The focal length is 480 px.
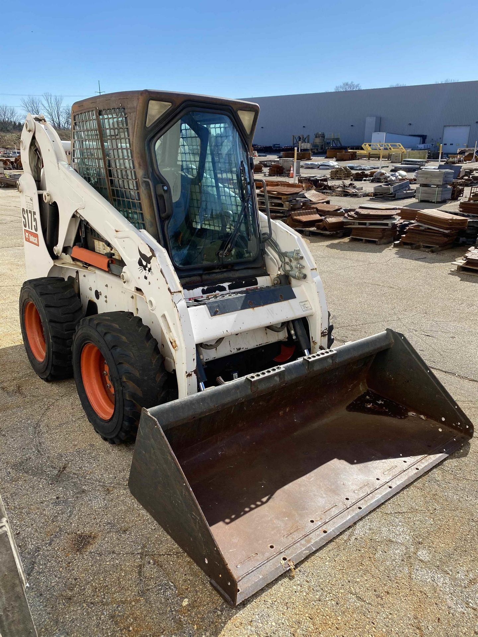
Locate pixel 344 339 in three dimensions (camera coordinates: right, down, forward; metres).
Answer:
(1.30, 0.26, 5.91)

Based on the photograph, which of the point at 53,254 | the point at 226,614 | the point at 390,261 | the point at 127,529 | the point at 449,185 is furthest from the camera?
the point at 449,185

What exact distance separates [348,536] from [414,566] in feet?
1.28

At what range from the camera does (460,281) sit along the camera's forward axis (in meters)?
8.48

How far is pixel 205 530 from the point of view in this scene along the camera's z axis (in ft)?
7.94

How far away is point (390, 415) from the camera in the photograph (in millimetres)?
3871

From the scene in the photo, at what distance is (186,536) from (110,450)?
4.33 feet

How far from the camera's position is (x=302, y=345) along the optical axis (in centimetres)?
407

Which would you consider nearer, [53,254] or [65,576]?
[65,576]

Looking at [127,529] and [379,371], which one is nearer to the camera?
[127,529]

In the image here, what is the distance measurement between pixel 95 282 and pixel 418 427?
9.87 feet

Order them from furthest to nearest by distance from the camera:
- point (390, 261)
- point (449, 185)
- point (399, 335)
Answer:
point (449, 185) → point (390, 261) → point (399, 335)

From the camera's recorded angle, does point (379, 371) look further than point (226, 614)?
Yes

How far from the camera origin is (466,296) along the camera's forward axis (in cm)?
764

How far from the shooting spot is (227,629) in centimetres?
232

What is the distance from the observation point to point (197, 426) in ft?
10.2

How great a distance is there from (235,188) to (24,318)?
2.59 m

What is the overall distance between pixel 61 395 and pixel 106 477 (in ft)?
4.63

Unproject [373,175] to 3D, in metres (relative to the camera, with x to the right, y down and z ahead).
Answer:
(6.85, -7.26, 24.33)

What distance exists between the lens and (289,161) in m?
29.2

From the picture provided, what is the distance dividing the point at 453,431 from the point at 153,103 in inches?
133

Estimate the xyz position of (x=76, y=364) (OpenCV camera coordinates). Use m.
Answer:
(-1.35, 0.38, 3.98)

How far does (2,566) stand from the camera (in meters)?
1.29
